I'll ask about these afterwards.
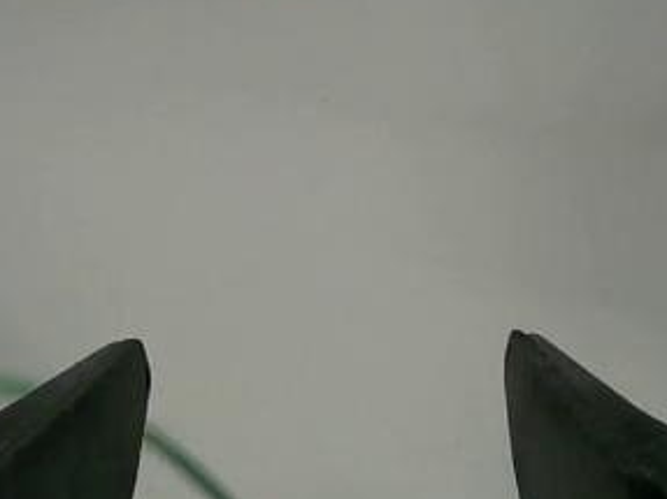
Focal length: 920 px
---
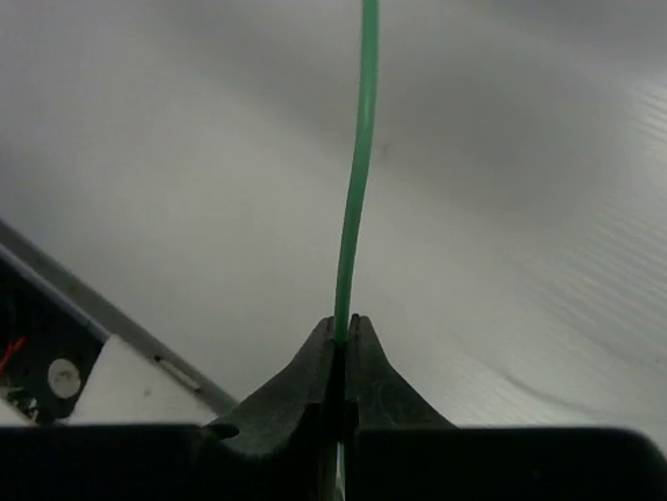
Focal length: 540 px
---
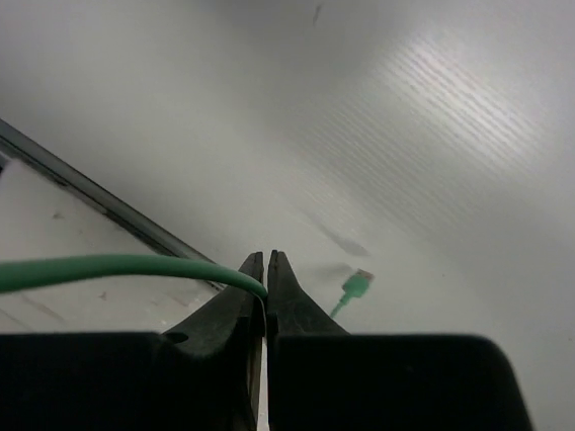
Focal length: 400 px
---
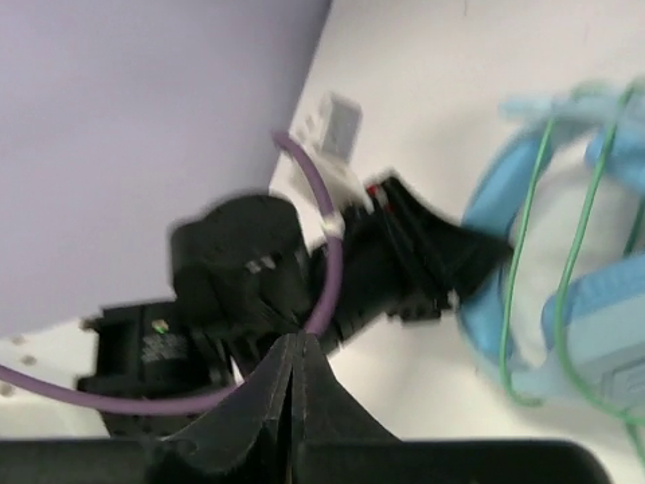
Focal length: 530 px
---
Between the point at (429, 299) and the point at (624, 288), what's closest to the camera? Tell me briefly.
It's the point at (624, 288).
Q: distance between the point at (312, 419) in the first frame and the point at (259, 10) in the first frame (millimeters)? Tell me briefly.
Estimated: 170 millimetres.
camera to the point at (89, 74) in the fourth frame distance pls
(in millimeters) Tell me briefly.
711 millimetres, roughly.
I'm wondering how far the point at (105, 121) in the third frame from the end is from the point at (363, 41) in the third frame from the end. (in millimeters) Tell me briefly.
I'd say 193 millimetres.
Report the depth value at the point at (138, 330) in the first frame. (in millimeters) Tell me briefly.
Approximately 402 millimetres.
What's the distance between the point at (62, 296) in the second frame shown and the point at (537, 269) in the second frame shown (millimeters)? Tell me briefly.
That's roughly 332 millimetres.
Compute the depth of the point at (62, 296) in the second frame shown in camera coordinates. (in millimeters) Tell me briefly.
It's about 404 millimetres away.
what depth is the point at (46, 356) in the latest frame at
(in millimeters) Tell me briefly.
Close to 301 millimetres.
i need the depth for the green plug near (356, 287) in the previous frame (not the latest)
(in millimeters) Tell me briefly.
308 millimetres or so.
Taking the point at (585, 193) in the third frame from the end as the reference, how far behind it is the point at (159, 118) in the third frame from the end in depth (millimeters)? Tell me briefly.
Roughly 98 millimetres farther from the camera.
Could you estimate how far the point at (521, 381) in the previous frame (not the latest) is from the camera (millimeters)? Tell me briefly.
I'd say 332 millimetres.
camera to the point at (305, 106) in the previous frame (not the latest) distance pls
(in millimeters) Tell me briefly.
I'd estimate 274 millimetres.
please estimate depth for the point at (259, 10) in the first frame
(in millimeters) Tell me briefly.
The depth is 383 millimetres.
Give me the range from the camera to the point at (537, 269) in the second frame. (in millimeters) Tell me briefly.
Maybe 275 millimetres.
